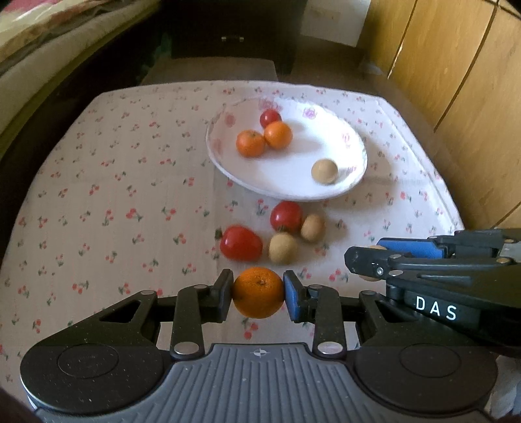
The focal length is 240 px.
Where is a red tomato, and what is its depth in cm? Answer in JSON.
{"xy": [241, 244], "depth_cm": 19.3}
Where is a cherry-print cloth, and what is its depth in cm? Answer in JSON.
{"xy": [125, 209], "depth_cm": 22.1}
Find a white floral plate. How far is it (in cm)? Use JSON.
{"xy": [281, 175], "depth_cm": 26.1}
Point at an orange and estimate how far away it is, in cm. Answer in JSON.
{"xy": [257, 290], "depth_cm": 13.5}
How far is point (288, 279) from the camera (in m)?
0.130
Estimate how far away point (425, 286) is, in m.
0.076
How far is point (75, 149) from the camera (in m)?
0.257
